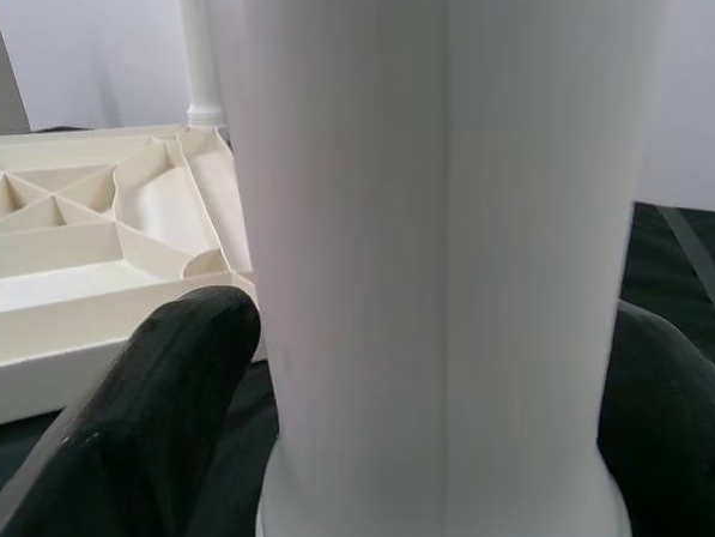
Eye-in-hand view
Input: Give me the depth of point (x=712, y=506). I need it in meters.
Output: 0.057 m
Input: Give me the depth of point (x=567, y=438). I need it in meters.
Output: 0.062 m
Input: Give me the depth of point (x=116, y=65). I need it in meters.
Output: 0.749 m
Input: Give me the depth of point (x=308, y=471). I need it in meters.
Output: 0.064 m
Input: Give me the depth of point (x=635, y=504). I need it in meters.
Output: 0.065 m
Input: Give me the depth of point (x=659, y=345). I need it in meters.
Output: 0.068 m
